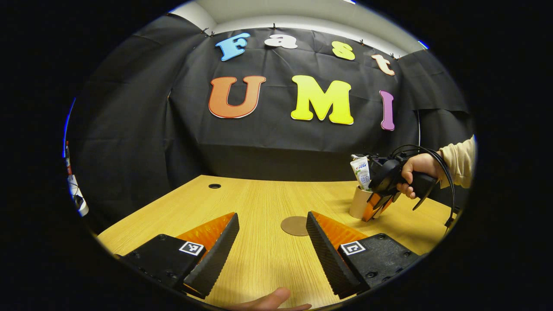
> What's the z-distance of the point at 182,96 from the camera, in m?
roughly 0.514 m
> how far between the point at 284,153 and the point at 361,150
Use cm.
roughly 43.8 cm
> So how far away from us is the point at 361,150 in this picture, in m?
roughly 0.656 m
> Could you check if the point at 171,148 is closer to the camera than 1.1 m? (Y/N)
Y
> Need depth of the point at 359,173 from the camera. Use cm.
roughly 30.4 cm
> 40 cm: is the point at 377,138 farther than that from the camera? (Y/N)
Y
